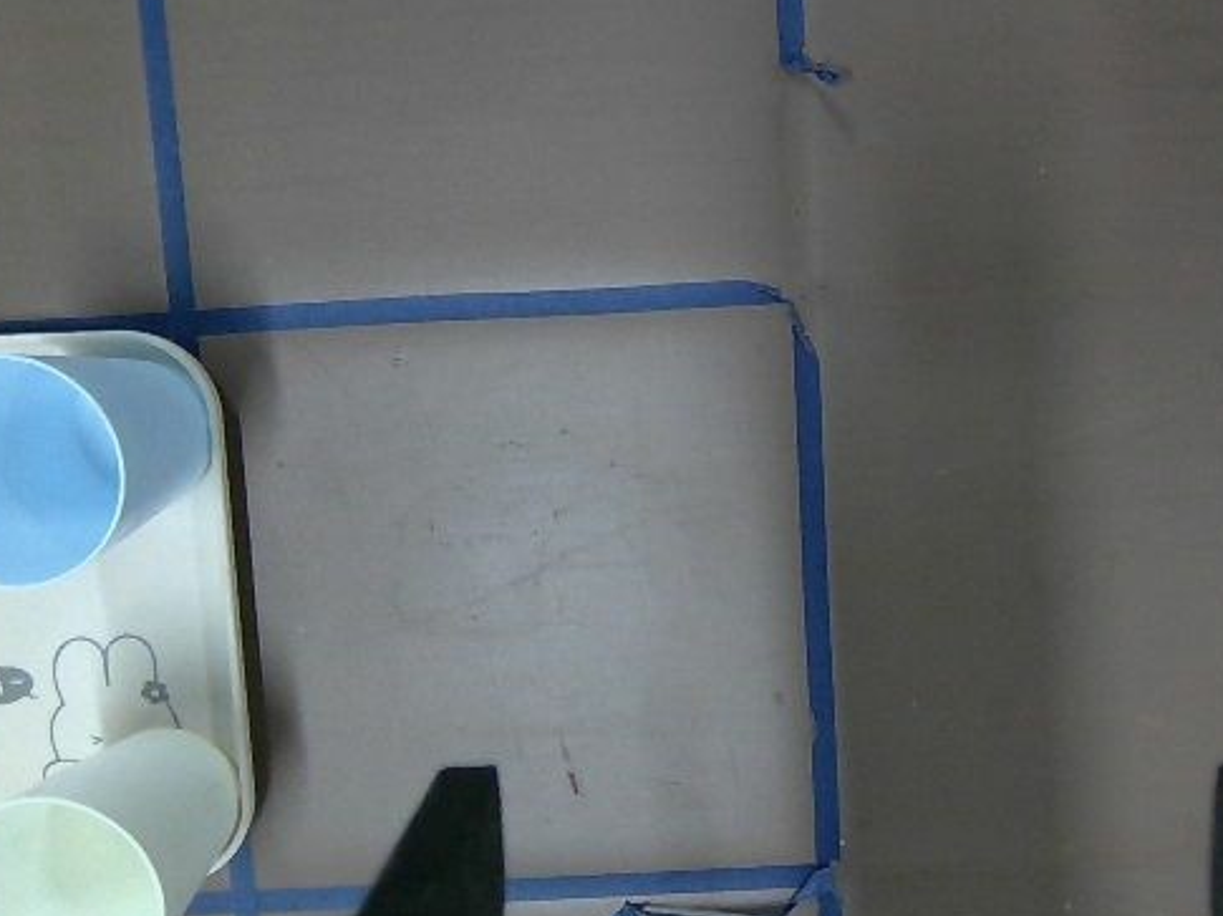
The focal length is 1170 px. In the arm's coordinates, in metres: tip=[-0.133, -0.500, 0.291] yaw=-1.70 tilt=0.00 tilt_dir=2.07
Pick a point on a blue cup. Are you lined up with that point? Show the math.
Blue cup: pixel (84, 445)
Going straight down, the gripper lands at: (813, 431)
Gap right in the image ≈ -0.287 m
Gap up in the image ≈ -0.001 m
Image right, in the arm's axes = (cos(yaw), sin(yaw)) = (cos(-1.70), sin(-1.70)) = (-0.129, -0.992)
Image up, in the arm's axes = (-sin(yaw), cos(yaw)) = (0.992, -0.129)
Move = gap right × image right + gap up × image up = -0.287 × (-0.129, -0.992) + (-0.001) × (0.992, -0.129) = (0.036, 0.285) m
New position = tip + move = (-0.133, -0.500) + (0.036, 0.285) = (-0.097, -0.215) m
Distance to move = √(0.036² + 0.285²) = 0.287 m
Lined up (within 0.02 m)? 0.287 ≥ 0.02, so no
